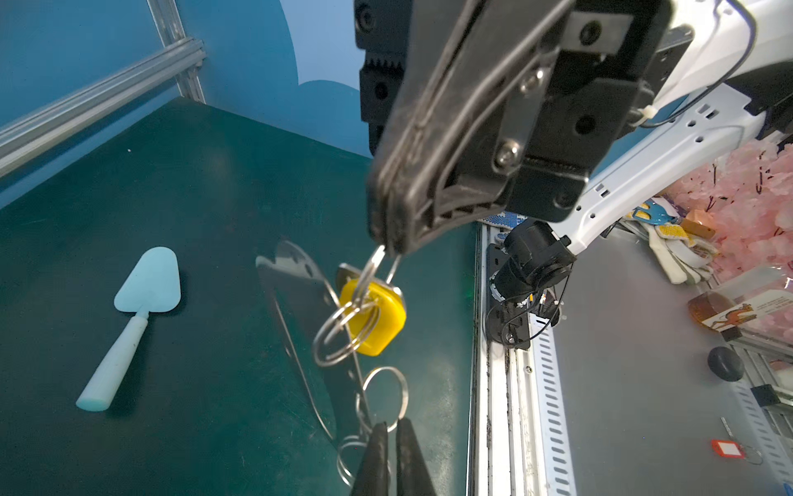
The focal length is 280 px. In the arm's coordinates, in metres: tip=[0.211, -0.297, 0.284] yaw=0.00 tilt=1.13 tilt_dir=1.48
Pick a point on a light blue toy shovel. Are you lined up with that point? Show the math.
Light blue toy shovel: at (150, 292)
Spot straight below the gripper: (342, 487)
Error right in the image ≈ -0.270 m
Error up in the image ≈ 0.196 m
Image right, in the arm's axes = (cos(yaw), sin(yaw)) = (cos(0.00), sin(0.00)) = (1.000, 0.000)
Image up, in the arm's axes = (-sin(yaw), cos(yaw)) = (0.000, 1.000)
Move = error right × image right + error up × image up = -0.270 × (1.000, 0.000) + 0.196 × (0.000, 1.000) = (-0.270, 0.196) m
Goal = tip + move = (0.211, -0.297) + (-0.270, 0.196) = (-0.059, -0.101) m
Distance to move = √((-0.270)² + 0.196²) = 0.334 m
Lined up (within 0.02 m)? 0.334 ≥ 0.02, so no
